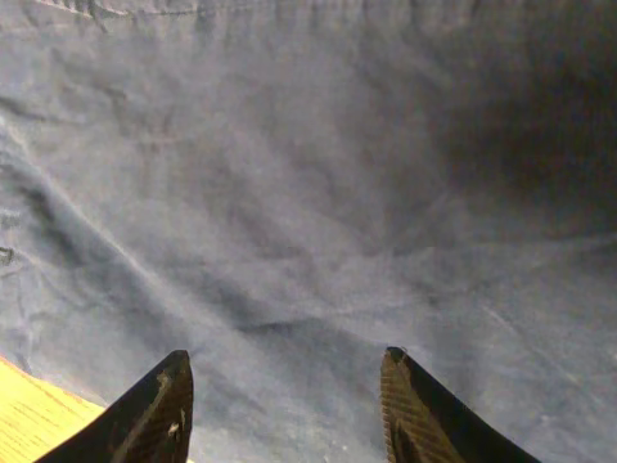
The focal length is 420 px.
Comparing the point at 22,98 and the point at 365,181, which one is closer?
the point at 365,181

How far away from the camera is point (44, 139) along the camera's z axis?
0.24m

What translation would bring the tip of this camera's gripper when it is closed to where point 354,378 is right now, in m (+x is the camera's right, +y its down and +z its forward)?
(0.025, 0.028, 0.082)

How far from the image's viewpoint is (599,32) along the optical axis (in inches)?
5.11

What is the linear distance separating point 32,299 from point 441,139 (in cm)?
26.7

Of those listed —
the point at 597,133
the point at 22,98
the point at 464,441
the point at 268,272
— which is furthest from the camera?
the point at 22,98

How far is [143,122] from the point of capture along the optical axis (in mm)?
206

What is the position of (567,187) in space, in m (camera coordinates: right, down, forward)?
(0.083, -0.014, 0.138)

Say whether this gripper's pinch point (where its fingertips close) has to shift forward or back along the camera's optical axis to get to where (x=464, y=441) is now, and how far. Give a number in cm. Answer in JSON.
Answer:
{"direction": "back", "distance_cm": 3.4}

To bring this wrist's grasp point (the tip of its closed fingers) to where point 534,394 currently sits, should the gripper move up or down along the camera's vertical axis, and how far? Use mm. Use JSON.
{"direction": "down", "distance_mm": 22}

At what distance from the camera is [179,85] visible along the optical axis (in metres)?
0.20

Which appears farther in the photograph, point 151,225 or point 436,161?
point 151,225

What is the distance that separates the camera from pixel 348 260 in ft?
0.56

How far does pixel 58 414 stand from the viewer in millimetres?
269

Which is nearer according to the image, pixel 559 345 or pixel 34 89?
pixel 559 345

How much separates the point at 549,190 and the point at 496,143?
2.3 centimetres

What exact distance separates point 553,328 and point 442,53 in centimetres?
10.2

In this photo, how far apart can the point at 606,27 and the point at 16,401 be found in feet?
1.28

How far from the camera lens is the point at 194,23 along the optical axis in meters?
0.19

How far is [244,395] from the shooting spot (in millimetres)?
201

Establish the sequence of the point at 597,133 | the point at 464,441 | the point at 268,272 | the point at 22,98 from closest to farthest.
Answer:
the point at 464,441
the point at 597,133
the point at 268,272
the point at 22,98

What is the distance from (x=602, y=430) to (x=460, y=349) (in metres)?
0.05

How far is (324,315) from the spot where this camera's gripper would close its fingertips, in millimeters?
85

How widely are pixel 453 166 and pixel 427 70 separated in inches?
1.40

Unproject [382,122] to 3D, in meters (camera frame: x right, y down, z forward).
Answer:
(0.028, -0.041, 0.159)

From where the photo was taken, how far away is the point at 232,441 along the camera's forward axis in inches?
8.21

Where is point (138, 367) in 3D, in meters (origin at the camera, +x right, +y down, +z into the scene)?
(-0.096, 0.077, 0.230)
